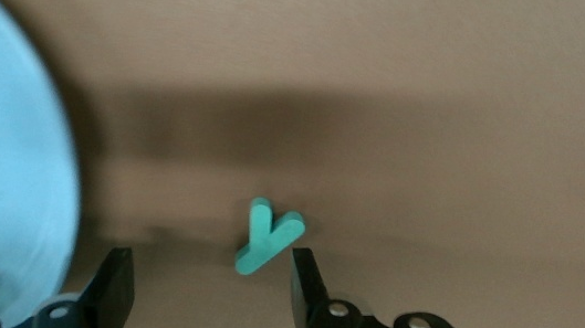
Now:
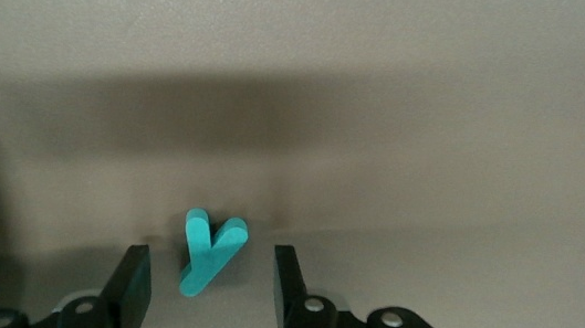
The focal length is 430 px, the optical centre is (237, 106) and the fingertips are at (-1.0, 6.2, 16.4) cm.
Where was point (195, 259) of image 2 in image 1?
[254, 241]
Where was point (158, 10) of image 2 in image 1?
[256, 18]
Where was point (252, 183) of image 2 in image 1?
[312, 184]
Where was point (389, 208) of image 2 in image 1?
[431, 225]
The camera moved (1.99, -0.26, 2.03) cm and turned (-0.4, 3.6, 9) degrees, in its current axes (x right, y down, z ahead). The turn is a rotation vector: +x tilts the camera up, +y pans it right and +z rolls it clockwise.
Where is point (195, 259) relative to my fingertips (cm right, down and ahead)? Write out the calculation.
In image 1: (254, 241)
Lens distortion: small
Without the rotation = (254, 241) rotated by (0.4, -3.6, -9) degrees = (248, 235)
Disparity in x = 248 − 195 = 53 px
Pixels from centre = 248 − 237 = 11 px
Depth = (focal length × move right − pixels from centre × move ahead) ÷ disparity = (430 × 1.99 − 11 × 2.03) ÷ 53 = (855.7 − 22.33) ÷ 53 = 833.37 ÷ 53 = 15.7 cm
Right of the camera = (x − centre x) × depth ÷ focal length = (195 − 237) × 15.7 ÷ 430 = -1.5 cm
Down from the camera = (y − centre y) × depth ÷ focal length = (259 − 106) × 15.7 ÷ 430 = 5.6 cm
From the fingertips = (right, down, depth) − fingertips = (-1.5, 5.6, 15.7) − (-1.0, 6.2, 16.4) = (-0.5, -0.6, -0.7) cm
Between the fingers? yes
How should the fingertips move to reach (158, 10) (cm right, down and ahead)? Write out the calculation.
In image 1: (256, 18)
Lens distortion: small
Without the rotation = (256, 18) rotated by (0.4, -3.6, -9) degrees = (215, 15)
Disparity in x = 215 − 158 = 57 px
Pixels from centre = 215 − 237 = -22 px
Depth = (focal length × move right − pixels from centre × move ahead) ÷ disparity = (430 × 1.99 − (-22) × 2.03) ÷ 57 = (855.7 − (-44.66)) ÷ 57 = 900.36 ÷ 57 = 15.8 cm
Right of the camera = (x − centre x) × depth ÷ focal length = (158 − 237) × 15.8 ÷ 430 = -2.9 cm
Down from the camera = (y − centre y) × depth ÷ focal length = (10 − 106) × 15.8 ÷ 430 = -3.5 cm
From the fingertips = (right, down, depth) − fingertips = (-2.9, -3.5, 15.8) − (-1.0, 6.2, 16.4) = (-1.9, -9.7, -0.6) cm
Between the fingers? no
